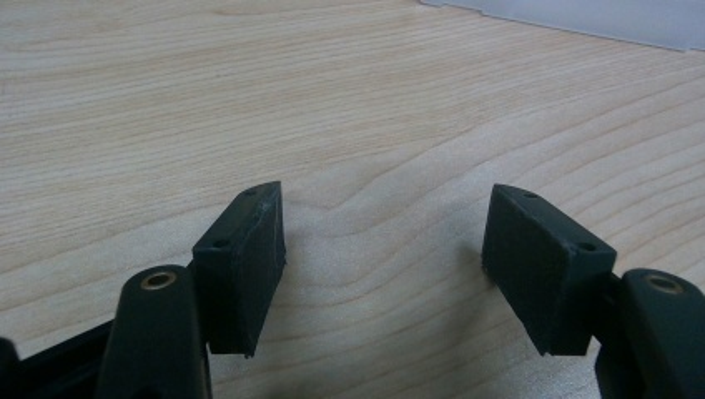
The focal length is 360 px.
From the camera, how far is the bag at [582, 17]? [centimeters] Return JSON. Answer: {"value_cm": 16.0}
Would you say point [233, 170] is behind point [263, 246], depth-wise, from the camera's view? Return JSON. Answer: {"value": true}
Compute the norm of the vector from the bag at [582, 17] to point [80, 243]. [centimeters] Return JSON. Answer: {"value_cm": 21.5}
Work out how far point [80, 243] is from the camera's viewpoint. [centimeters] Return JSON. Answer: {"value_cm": 10.9}
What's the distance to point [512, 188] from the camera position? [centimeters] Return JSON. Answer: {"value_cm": 8.6}
